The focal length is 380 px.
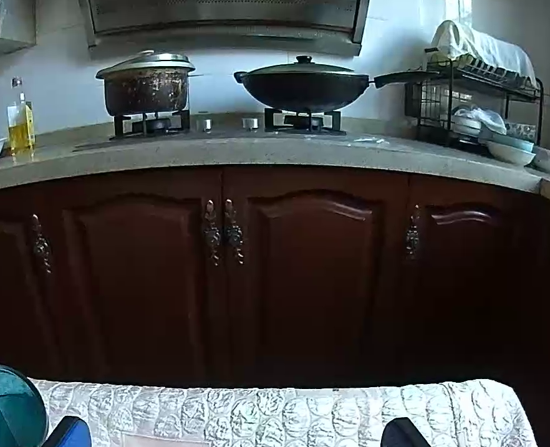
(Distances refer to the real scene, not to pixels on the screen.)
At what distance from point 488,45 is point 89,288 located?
1399 millimetres

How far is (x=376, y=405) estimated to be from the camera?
1.263 ft

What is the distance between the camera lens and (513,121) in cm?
130.2

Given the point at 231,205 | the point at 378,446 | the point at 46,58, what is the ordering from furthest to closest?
the point at 46,58 → the point at 231,205 → the point at 378,446

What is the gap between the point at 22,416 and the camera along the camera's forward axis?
276 millimetres

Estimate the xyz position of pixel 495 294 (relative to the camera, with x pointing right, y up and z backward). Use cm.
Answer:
(61.2, -15.7, -92.8)

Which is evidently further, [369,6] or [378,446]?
[369,6]

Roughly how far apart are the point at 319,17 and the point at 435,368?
1128mm

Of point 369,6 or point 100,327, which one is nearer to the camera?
point 100,327

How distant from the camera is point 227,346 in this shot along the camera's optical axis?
35.39 inches

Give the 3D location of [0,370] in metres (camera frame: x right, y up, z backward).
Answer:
(-0.262, -0.126, -0.280)

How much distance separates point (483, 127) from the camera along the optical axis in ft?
3.65

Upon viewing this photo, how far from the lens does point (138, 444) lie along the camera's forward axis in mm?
344

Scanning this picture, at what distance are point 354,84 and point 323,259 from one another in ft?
1.48

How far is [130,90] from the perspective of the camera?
85.2cm

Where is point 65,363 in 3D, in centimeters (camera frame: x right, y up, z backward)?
(-56.1, -35.2, -86.7)

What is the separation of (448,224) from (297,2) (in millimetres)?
811

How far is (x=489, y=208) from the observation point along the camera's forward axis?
2.796 feet

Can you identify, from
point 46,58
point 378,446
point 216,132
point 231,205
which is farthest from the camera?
point 46,58

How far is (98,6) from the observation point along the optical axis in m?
1.01

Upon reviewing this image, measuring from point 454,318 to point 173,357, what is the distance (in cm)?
75.2

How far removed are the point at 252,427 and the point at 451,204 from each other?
27.59 inches

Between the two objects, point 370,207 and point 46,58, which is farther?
point 46,58
